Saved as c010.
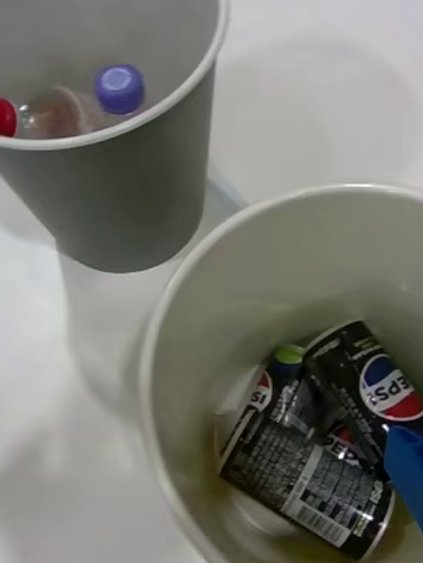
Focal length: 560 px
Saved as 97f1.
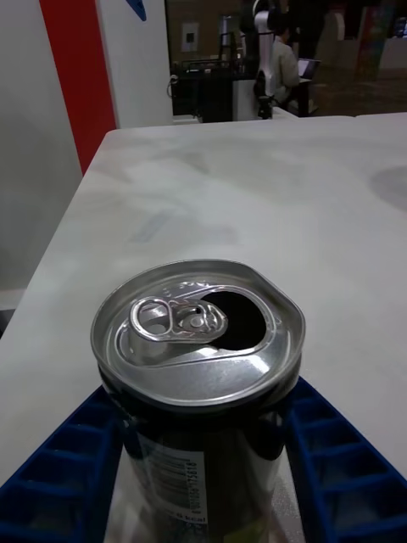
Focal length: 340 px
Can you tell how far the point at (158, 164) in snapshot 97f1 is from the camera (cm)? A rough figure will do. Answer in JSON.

{"value_cm": 52}

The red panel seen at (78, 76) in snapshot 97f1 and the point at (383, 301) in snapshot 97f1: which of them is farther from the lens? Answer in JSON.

{"value": "red panel seen at (78, 76) in snapshot 97f1"}

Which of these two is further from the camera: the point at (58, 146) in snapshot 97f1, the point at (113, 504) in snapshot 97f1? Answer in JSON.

{"value": "point at (58, 146) in snapshot 97f1"}

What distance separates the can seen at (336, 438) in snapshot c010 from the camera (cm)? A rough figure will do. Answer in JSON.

{"value_cm": 40}

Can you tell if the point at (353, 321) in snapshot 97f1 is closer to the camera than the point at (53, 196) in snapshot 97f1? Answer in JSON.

{"value": true}

